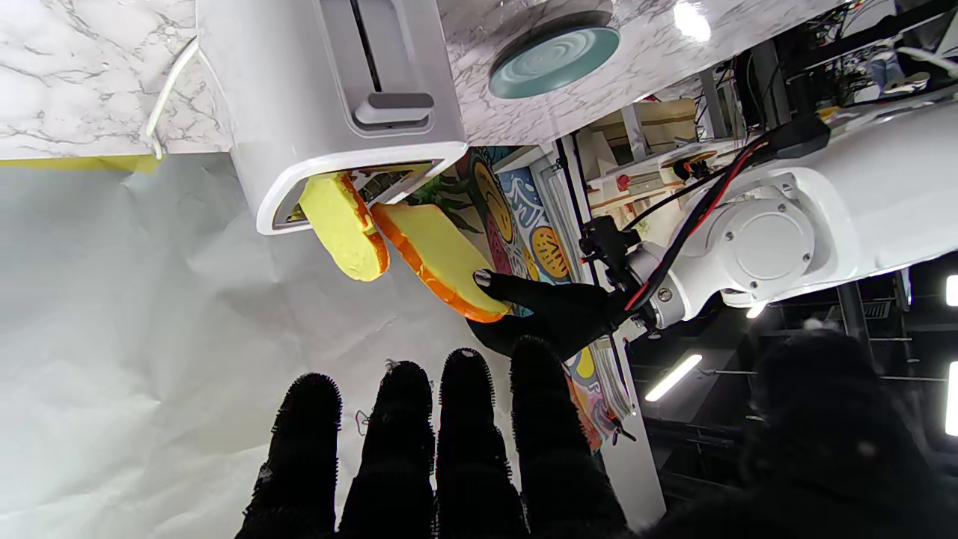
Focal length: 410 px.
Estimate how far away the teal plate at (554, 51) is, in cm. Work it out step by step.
True span ~ 17.8 cm
Edge pixels: (490, 88), (618, 37)
Apparent span = sqrt((618 - 490)**2 + (88 - 37)**2) = 138 px
Depth = focal length * true span / apparent span = 410 * 17.8 / 138 = 52.9 cm
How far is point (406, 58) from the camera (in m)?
0.253
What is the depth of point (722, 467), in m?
3.203
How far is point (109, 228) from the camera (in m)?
0.711
